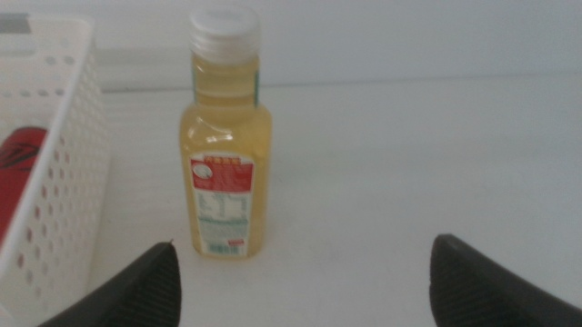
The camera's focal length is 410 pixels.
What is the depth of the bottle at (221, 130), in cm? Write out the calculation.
True span ≈ 5.7 cm
Opposite edges: (180, 128), (270, 134)
Apparent span = sqrt((270 - 180)^2 + (134 - 128)^2) = 90 px
Depth = focal length * true span / apparent span = 410 * 5.7 / 90 = 26.0 cm
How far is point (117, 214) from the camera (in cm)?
37.3
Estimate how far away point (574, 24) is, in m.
0.559
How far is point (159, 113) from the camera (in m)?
0.483
